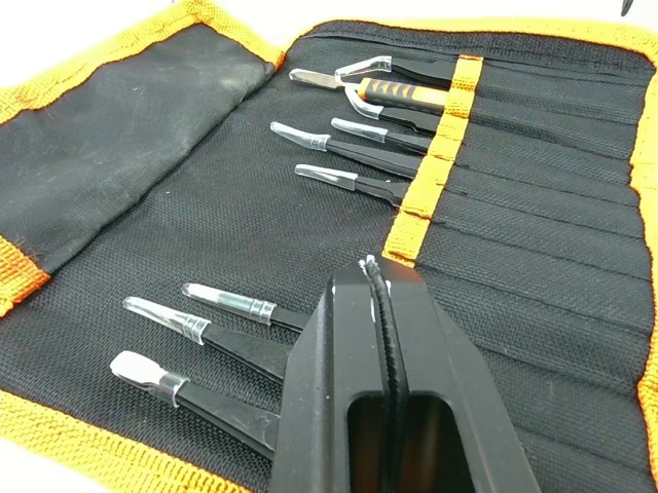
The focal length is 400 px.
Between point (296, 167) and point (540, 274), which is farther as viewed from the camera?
point (296, 167)

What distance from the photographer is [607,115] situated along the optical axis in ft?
0.507

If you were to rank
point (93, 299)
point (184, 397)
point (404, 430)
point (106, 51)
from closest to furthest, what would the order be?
point (404, 430)
point (184, 397)
point (93, 299)
point (106, 51)

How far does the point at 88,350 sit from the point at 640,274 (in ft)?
0.499

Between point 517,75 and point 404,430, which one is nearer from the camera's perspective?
point 404,430

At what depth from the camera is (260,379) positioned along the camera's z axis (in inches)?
3.98

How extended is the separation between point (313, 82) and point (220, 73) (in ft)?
0.145

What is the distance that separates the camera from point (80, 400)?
3.92 inches

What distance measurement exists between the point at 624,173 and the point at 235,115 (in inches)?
6.04

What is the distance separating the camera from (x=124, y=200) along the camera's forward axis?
14.1 cm

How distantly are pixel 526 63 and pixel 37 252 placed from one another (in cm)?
20.0

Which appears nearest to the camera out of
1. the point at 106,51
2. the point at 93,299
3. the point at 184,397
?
the point at 184,397

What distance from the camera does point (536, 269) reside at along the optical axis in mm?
113

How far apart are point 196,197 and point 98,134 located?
0.057 meters

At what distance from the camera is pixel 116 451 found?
0.298ft

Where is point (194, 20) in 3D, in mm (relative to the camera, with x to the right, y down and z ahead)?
(-70, -117, 210)

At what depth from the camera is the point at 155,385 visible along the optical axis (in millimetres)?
97

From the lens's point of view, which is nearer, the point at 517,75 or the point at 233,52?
the point at 517,75

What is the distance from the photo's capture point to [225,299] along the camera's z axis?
11.4 cm

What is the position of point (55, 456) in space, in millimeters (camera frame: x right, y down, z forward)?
(-63, 49, 91)

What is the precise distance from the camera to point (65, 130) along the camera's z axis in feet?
0.524

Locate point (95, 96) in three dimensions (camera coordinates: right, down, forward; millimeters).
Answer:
(-100, -63, 171)

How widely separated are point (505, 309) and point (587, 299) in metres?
0.022
